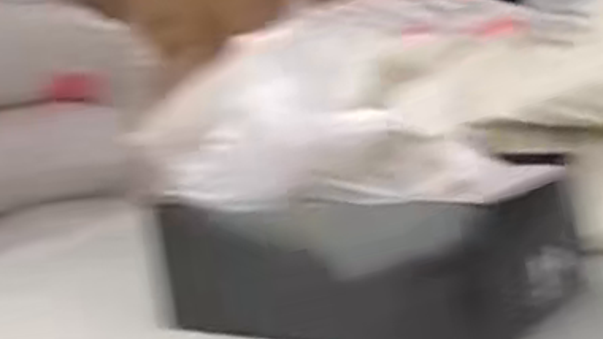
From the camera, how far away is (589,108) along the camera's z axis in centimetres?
93.2

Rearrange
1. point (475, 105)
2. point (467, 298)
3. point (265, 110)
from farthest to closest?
point (475, 105), point (265, 110), point (467, 298)

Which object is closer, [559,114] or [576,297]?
[576,297]

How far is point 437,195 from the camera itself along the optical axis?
76.1 centimetres

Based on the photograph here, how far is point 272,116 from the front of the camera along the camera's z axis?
2.823 ft

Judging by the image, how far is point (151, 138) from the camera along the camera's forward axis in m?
1.479

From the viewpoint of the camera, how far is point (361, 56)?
3.816 feet

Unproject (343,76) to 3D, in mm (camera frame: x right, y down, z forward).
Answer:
(44, -97, 1124)

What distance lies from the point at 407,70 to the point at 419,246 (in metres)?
0.370

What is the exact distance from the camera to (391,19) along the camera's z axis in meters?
1.255

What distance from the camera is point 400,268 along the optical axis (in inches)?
30.81

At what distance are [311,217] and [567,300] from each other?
0.216 meters

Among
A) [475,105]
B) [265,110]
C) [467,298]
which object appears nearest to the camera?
[467,298]

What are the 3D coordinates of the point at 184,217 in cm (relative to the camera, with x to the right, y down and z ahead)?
(-9.8, 4.1, 89.4)

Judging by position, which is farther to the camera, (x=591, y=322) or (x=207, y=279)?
(x=207, y=279)

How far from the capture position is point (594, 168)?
94.7 centimetres

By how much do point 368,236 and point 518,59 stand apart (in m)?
0.338

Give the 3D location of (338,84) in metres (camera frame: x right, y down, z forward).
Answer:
(0.038, -0.087, 1.105)

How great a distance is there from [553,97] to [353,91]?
0.224 metres

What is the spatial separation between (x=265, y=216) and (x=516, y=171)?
0.195m

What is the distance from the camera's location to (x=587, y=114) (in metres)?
0.935

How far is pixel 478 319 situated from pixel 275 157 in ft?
0.658

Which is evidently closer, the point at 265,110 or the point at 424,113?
the point at 265,110
